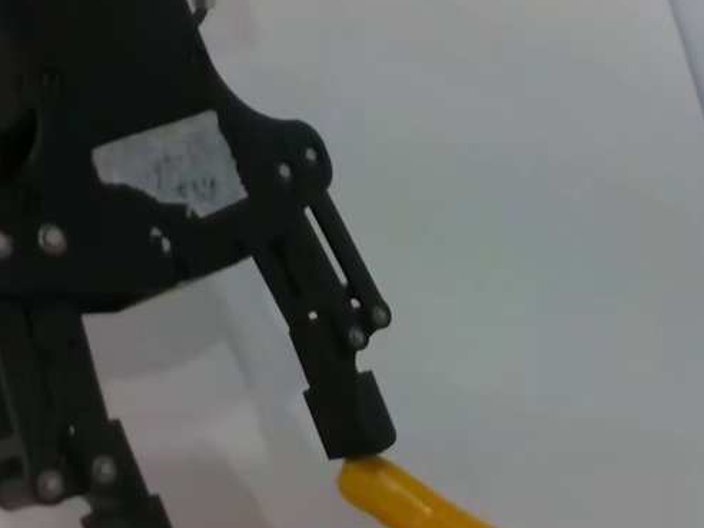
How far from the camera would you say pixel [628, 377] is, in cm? about 38.5 centimetres
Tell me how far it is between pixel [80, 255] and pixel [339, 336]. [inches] about 2.5 inches
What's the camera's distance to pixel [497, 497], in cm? about 32.2 centimetres
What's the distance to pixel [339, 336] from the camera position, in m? about 0.189 metres
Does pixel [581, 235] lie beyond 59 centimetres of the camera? no
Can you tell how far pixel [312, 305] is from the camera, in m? about 0.190 metres
